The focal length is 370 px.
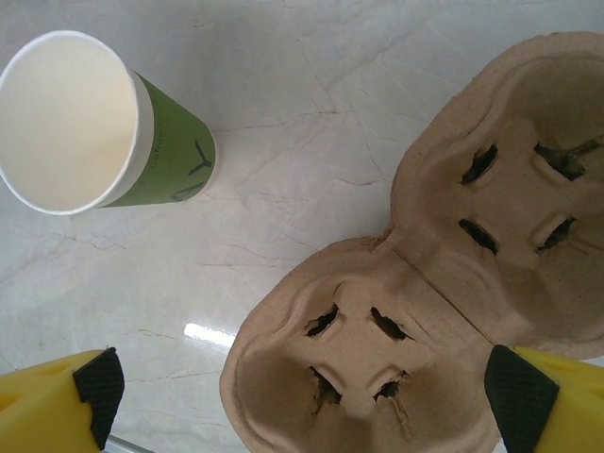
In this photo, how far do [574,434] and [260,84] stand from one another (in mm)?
255

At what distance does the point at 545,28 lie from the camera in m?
0.218

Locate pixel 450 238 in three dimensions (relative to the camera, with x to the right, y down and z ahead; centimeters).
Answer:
(6.4, 0.4, 15.4)

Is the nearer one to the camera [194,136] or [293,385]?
[293,385]

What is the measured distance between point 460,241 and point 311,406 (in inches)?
4.15

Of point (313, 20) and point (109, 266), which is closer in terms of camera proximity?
point (313, 20)

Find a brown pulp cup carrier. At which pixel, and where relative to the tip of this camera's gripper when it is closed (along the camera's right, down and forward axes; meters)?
[377, 349], offset (0.039, 0.027, 0.094)

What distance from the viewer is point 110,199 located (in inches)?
6.93

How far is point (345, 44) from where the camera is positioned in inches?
9.79

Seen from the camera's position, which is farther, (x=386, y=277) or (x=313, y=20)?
(x=313, y=20)

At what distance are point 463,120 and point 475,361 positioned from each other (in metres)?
0.095

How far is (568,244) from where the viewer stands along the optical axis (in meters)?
0.161

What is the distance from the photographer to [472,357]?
0.143m

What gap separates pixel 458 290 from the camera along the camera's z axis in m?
0.139

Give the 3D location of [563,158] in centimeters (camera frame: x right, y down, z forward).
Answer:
(12.0, -3.1, 16.5)

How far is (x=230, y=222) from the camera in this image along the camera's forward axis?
27.2cm

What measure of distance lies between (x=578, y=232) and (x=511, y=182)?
1.37 inches

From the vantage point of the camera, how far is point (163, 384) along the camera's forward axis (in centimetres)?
28.8
